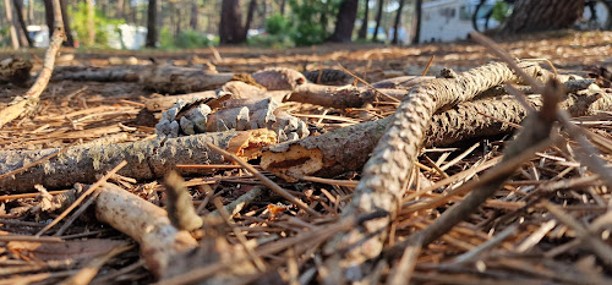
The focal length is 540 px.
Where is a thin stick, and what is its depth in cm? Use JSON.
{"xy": [263, 179], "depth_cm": 38.0}
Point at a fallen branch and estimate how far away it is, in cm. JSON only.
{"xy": [406, 151], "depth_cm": 34.0}
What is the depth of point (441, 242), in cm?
31.8
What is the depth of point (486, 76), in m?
0.440
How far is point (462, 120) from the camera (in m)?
0.438
